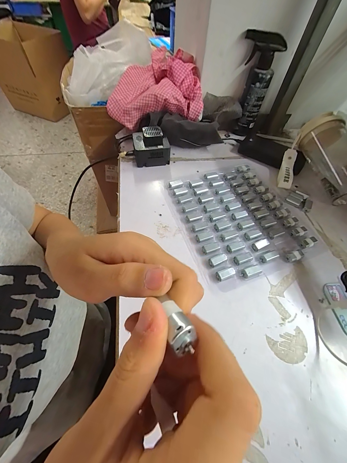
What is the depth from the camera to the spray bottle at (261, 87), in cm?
48.1
